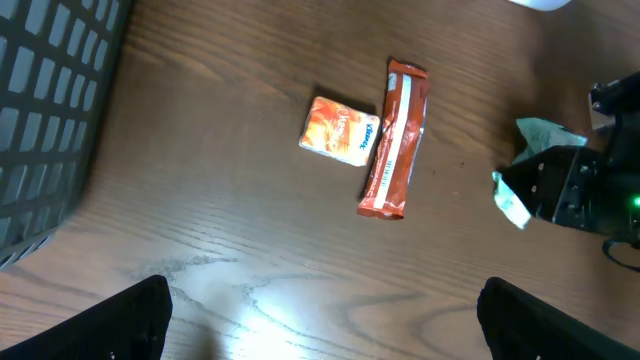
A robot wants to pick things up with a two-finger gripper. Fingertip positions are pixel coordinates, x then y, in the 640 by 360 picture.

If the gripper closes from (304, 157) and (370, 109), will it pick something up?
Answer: Yes

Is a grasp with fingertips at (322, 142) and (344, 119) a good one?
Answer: No

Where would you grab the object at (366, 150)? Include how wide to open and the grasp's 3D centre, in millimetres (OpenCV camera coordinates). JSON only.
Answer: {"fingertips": [[326, 167], [347, 101]], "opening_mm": 76, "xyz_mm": [16, -51, 356]}

